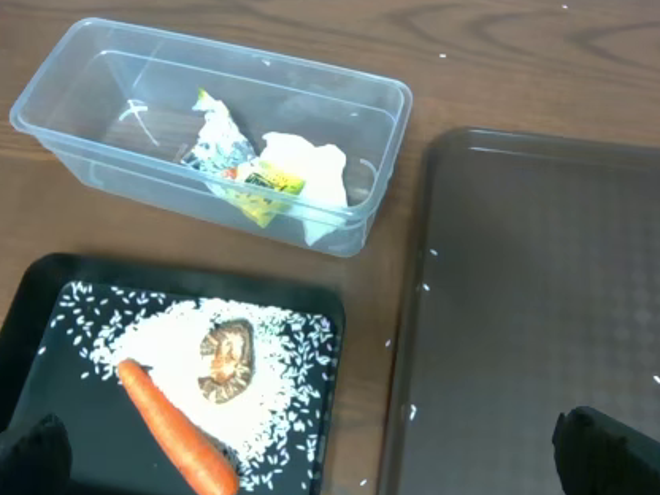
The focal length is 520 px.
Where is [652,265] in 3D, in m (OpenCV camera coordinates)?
(0.273, 0.016, 0.442)

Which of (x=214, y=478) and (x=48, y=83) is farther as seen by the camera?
(x=48, y=83)

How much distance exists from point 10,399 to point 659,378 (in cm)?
51.0

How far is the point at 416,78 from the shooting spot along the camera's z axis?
545 mm

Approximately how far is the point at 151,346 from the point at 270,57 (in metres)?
0.262

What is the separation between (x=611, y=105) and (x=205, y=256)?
16.70 inches

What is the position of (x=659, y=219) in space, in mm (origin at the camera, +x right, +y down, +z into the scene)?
(289, -24, 460)

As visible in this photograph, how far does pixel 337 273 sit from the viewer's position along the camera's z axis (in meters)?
0.449

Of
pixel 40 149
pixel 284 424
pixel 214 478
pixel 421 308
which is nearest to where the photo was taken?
pixel 214 478

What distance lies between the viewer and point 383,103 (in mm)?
433

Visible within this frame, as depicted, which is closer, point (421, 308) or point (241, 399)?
point (241, 399)

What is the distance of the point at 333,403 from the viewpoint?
402mm

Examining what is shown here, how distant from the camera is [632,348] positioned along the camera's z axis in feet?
1.350

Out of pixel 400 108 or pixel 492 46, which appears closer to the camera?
pixel 400 108

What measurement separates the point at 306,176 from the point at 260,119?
0.085m

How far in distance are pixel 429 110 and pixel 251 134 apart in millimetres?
180

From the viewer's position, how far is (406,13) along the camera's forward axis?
588 millimetres

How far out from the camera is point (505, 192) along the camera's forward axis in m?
0.478

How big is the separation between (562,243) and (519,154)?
0.317ft

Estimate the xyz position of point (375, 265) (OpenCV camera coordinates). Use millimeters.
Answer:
(39, 16, 451)

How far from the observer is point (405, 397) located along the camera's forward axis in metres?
0.400

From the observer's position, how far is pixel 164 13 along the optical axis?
605 mm

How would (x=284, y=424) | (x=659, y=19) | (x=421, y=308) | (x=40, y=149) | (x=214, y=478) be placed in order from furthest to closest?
(x=659, y=19) > (x=40, y=149) > (x=421, y=308) > (x=284, y=424) > (x=214, y=478)
